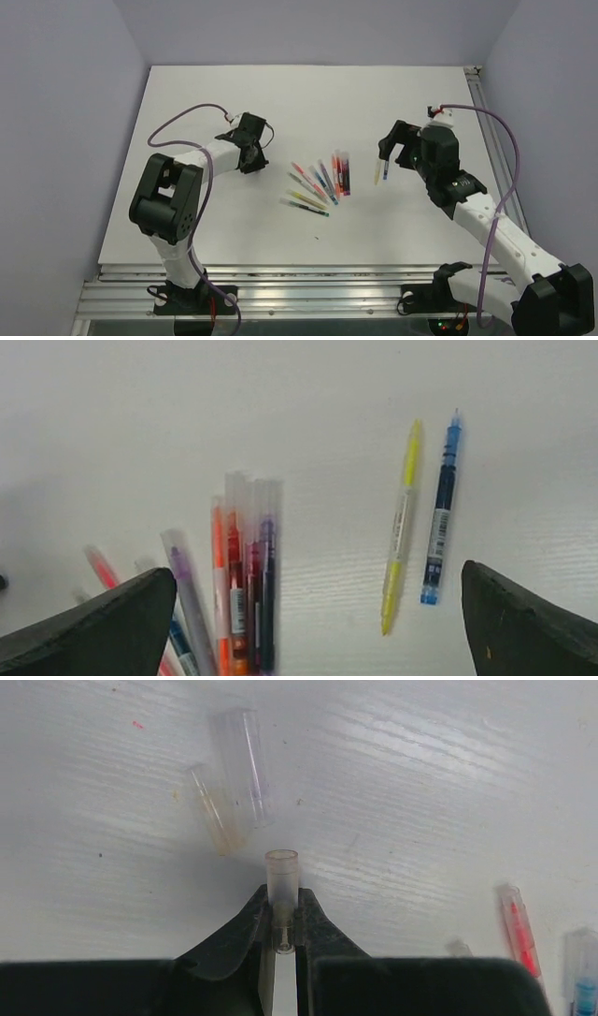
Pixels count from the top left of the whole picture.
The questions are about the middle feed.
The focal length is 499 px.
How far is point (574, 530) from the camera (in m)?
0.281
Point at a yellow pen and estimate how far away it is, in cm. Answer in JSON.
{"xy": [400, 528], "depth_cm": 30.9}
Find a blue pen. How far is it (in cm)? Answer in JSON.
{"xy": [441, 509], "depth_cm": 30.1}
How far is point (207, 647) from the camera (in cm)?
34.0
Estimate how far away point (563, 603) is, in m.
0.276
